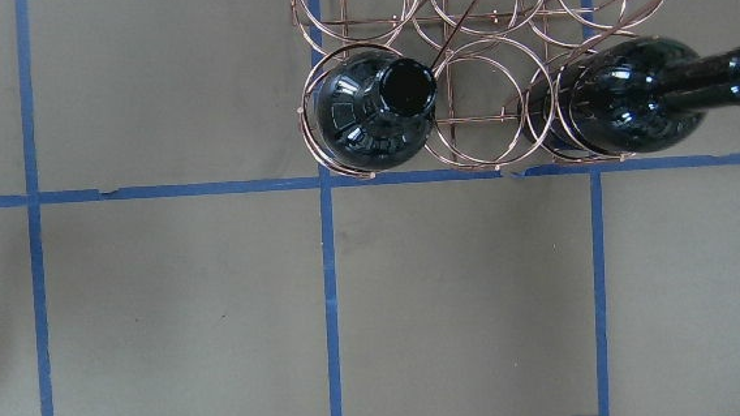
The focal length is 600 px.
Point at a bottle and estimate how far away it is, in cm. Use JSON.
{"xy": [375, 101], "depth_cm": 27.4}
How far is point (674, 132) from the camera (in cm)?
36.0
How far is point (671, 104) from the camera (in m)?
0.34
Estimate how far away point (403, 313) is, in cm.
52.8
